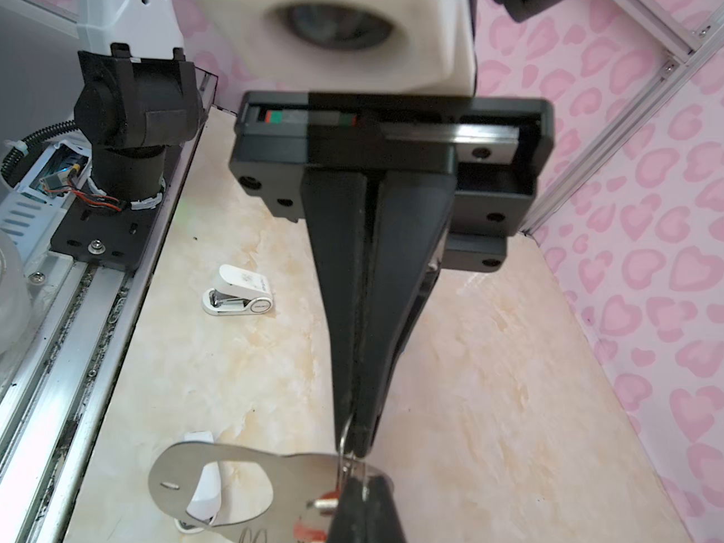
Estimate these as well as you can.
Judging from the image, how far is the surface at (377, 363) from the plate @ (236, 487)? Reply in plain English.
Straight line: 0.246 m.
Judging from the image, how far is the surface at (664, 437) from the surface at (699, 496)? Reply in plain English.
Straight line: 0.078 m.
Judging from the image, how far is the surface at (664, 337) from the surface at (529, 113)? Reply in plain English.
Straight line: 0.683 m.
